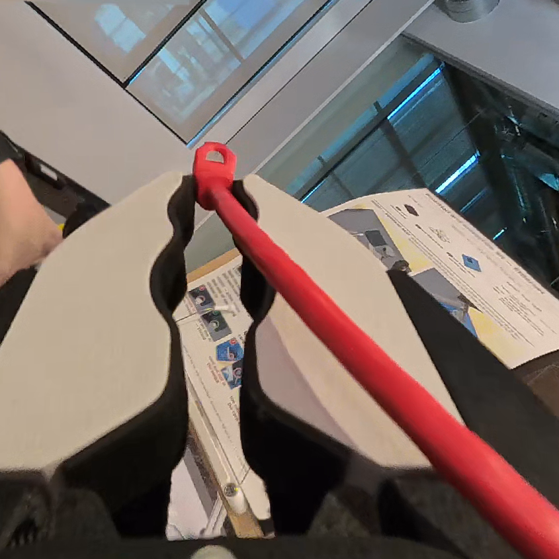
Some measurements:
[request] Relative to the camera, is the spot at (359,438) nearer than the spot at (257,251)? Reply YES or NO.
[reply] YES.
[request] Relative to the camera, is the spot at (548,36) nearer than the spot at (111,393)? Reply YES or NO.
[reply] NO.
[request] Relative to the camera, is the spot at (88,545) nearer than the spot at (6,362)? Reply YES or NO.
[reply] YES.
